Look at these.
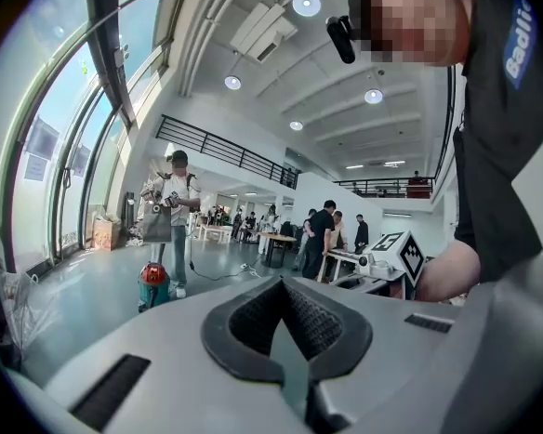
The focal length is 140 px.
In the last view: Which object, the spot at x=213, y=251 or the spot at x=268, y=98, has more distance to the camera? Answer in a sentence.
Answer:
Depth comparison of the spot at x=213, y=251 and the spot at x=268, y=98: the farther is the spot at x=268, y=98.
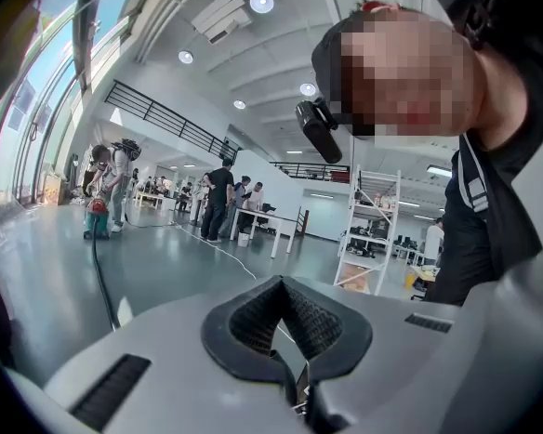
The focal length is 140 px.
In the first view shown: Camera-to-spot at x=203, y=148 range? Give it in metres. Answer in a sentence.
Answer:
The estimated depth of the spot at x=203, y=148 from the camera is 4.18 m.
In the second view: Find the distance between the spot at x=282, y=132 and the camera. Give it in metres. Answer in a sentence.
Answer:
The spot at x=282, y=132 appears at a camera distance of 7.91 m.
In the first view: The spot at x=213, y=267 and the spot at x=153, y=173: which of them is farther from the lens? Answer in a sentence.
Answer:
Measured from the camera, the farther of the spot at x=213, y=267 and the spot at x=153, y=173 is the spot at x=153, y=173.
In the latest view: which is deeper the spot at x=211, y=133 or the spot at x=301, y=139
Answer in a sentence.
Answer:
From the camera's viewpoint, the farther of the spot at x=211, y=133 and the spot at x=301, y=139 is the spot at x=301, y=139.
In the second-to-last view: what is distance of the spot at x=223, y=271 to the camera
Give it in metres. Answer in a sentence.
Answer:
The distance between the lens and the spot at x=223, y=271 is 2.56 m.
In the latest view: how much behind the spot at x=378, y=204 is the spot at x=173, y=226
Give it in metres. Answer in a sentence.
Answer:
The difference in camera distance, the spot at x=173, y=226 minus the spot at x=378, y=204, is 1.32 m.
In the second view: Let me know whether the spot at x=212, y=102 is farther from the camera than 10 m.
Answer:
Nope
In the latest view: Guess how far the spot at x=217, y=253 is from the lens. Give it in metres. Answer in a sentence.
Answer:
The distance between the camera and the spot at x=217, y=253 comes out to 2.13 m.
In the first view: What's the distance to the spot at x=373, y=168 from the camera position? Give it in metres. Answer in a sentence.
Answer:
The distance between the lens and the spot at x=373, y=168 is 7.52 m.
